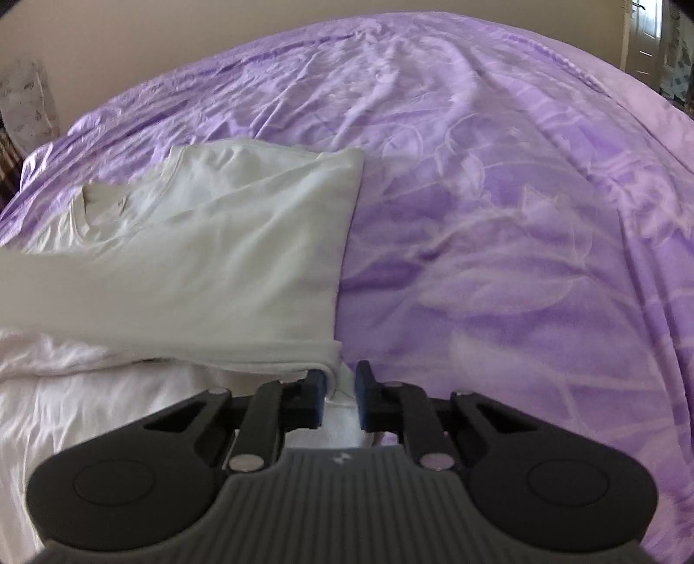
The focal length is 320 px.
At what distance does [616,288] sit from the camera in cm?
15.7

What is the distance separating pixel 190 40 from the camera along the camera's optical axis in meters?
1.105

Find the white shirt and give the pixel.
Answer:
(226, 243)

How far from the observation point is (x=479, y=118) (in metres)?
0.273

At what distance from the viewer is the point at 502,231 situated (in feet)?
0.636

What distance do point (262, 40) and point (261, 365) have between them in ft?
3.201

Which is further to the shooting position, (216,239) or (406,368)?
(216,239)

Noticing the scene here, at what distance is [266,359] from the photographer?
15.3cm

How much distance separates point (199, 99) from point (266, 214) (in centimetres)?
46.9

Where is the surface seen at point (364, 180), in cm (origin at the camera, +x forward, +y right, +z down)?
(25.3, 1.6, -9.1)

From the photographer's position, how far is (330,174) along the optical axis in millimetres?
250

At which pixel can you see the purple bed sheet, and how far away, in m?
(499,195), 0.212 m

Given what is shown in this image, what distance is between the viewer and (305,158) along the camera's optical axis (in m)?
0.280

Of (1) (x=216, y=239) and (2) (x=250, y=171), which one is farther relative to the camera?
(2) (x=250, y=171)

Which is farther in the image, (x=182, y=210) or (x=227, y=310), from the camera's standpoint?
(x=182, y=210)

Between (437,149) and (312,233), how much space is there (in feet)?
0.454

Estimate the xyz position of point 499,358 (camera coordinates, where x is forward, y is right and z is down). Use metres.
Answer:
(0.146, 0.077, 0.033)

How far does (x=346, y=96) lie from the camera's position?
35.0cm

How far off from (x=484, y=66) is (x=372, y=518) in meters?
0.517
